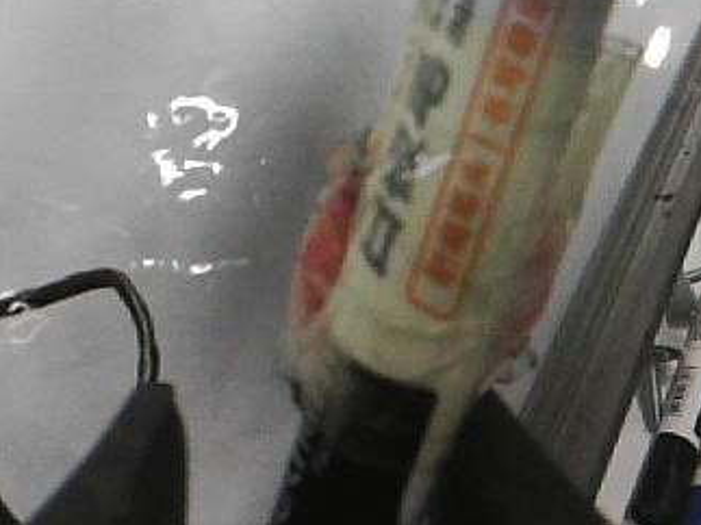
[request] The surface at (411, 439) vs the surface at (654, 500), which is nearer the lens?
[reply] The surface at (411, 439)
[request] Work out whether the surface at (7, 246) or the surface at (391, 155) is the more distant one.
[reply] The surface at (7, 246)
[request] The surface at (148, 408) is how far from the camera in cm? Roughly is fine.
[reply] 10 cm
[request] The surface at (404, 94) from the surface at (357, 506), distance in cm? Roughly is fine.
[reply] 4 cm
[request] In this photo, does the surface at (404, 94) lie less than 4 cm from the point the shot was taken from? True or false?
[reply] False
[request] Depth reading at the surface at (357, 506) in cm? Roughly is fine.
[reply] 10 cm
